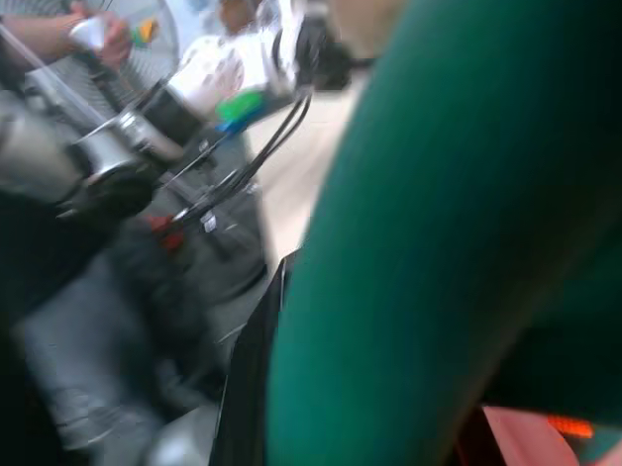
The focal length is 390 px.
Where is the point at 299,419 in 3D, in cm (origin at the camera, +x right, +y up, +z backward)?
(-0.2, -2.8, -5.8)

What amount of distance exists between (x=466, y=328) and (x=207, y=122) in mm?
387

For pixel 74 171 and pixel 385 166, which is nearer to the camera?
pixel 385 166

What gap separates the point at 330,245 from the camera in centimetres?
6.4

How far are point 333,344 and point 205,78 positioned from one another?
0.376 m

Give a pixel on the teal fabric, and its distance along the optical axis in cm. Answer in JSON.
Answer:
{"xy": [458, 223], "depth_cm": 5.5}

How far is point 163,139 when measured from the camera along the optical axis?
37.5 centimetres

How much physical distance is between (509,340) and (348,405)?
28 millimetres

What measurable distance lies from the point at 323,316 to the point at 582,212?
4.4 cm

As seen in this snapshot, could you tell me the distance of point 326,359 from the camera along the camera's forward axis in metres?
0.060

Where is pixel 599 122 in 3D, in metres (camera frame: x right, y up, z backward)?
(0.042, 0.016, -0.056)

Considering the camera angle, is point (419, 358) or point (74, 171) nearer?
point (419, 358)

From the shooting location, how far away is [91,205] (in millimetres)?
355

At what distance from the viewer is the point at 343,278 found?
61 mm

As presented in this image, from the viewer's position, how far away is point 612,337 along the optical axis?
0.210ft

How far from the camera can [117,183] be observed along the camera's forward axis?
0.357 m

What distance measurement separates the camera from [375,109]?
2.58 inches

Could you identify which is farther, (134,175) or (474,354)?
(134,175)
